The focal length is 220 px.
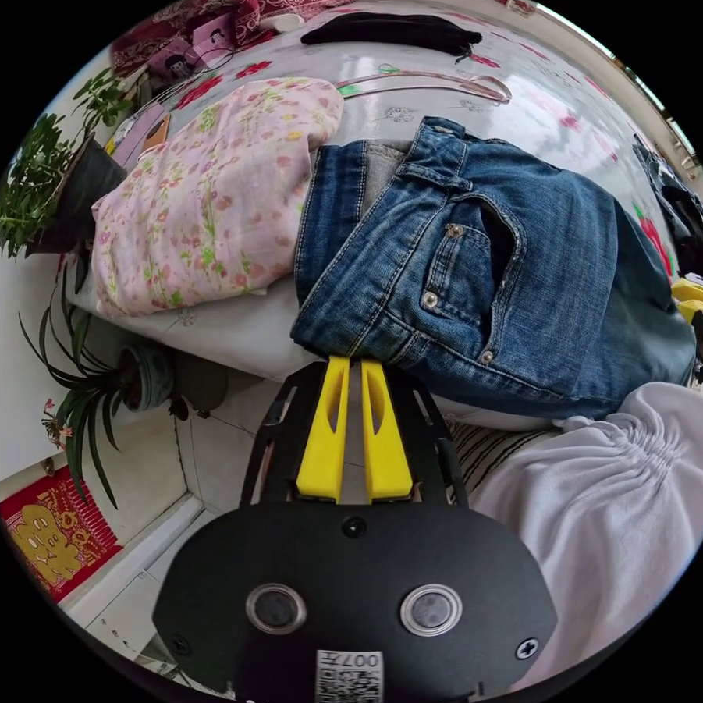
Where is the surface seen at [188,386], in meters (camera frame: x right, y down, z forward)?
(-0.780, 0.162, 0.875)

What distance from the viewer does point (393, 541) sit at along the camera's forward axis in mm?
41

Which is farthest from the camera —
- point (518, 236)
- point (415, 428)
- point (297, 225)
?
point (297, 225)

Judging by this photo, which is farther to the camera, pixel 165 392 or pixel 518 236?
pixel 165 392

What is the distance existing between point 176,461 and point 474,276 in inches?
95.88

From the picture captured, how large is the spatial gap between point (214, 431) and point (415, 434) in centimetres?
171.7

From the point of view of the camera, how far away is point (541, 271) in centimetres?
13.4

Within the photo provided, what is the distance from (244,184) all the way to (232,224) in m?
0.04

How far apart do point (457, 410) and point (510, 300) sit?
119mm

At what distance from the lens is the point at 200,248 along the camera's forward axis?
17.3 centimetres

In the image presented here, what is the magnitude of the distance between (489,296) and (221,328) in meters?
0.28

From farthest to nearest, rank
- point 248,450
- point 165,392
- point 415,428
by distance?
point 248,450 → point 165,392 → point 415,428

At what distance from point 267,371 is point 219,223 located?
165 mm

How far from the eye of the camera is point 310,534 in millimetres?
43

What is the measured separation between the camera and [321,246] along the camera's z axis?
0.18m

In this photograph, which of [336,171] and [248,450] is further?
[248,450]

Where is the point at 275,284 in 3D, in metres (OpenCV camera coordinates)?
(-0.083, -0.073, 0.224)

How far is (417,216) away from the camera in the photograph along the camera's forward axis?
6.03 inches

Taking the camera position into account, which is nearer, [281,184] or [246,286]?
[281,184]

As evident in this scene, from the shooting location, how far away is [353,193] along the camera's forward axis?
0.17m

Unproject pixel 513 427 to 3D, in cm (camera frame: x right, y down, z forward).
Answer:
(19.2, 8.9, 20.8)

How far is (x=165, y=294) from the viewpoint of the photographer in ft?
0.63

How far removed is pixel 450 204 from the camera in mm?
148
